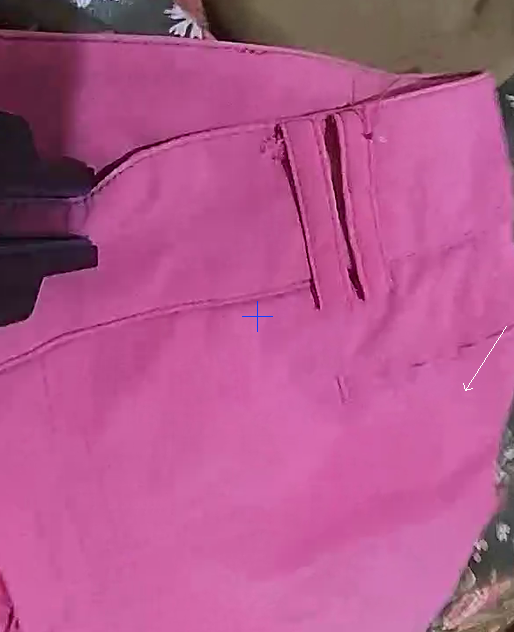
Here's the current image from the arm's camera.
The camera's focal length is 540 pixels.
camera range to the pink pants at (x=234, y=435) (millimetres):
144
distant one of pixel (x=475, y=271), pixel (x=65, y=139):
pixel (x=475, y=271)
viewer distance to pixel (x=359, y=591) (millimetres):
208
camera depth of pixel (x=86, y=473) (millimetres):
129
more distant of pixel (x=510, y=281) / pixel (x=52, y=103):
pixel (x=510, y=281)
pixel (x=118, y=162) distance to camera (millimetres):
107
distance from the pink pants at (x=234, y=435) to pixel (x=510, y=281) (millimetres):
93
